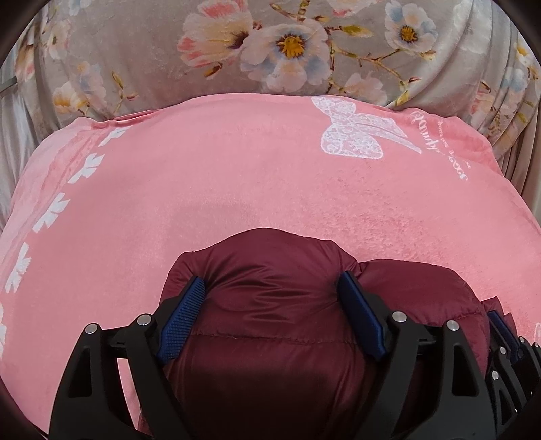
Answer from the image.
How far is the surface at x=254, y=242 from me, looking through this camera in millimeters?
The surface at x=254, y=242 sits about 115mm away.
How far is the surface at x=375, y=204 from where the picture was taken in millimeters?
220mm from the camera.
Distance of the surface at x=166, y=119 from the lens in millimeters?
402mm.
Which is closer: the surface at x=121, y=279, the surface at x=375, y=261?
The surface at x=375, y=261.
As seen in the photo, which lies farther from the camera: the surface at x=408, y=184 or the surface at x=314, y=101?
the surface at x=314, y=101
